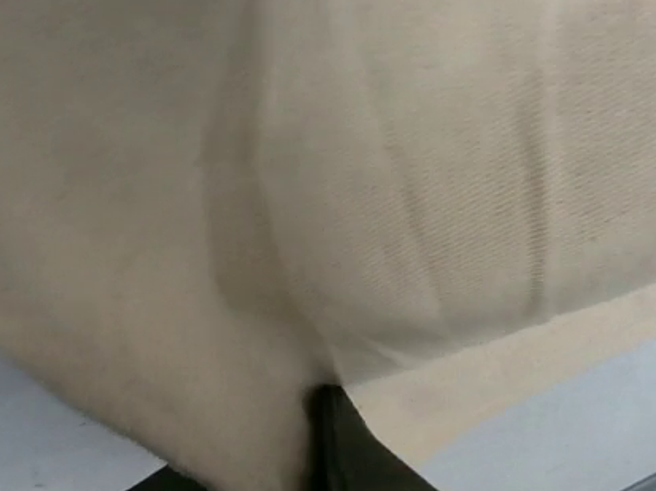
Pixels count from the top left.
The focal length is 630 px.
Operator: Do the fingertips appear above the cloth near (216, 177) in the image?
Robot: No.
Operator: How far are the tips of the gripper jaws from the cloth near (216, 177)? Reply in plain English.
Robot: Close to 0.068m.
